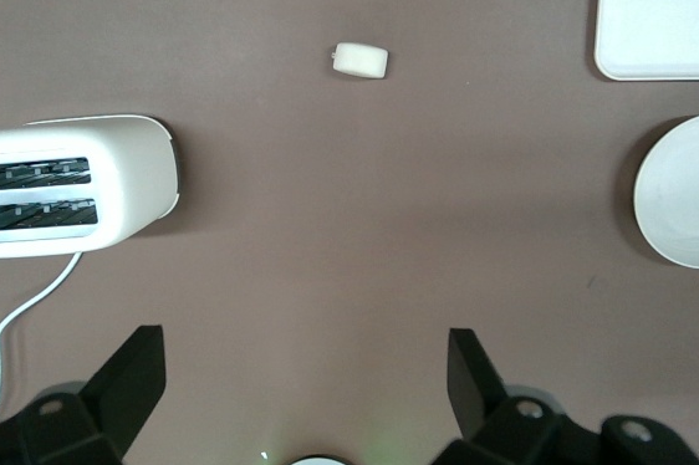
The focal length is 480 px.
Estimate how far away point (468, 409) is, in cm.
12.6
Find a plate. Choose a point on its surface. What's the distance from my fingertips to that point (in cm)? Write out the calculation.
Where the fingertips would meet: at (305, 356), depth ≈ 16.4 cm
Plate: at (682, 194), depth ≈ 61.2 cm
Ahead = object depth − fingertip depth = 61.2 − 16.4 = 44.8 cm
Right of the fingertips ≈ 45.4 cm
Down from the fingertips ≈ -3.6 cm
Straight-line distance = √(ahead² + right² + down²) = √(44.8² + 45.4² + (-3.6)²) = 63.9 cm
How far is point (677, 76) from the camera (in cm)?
58.6
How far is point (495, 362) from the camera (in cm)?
66.0
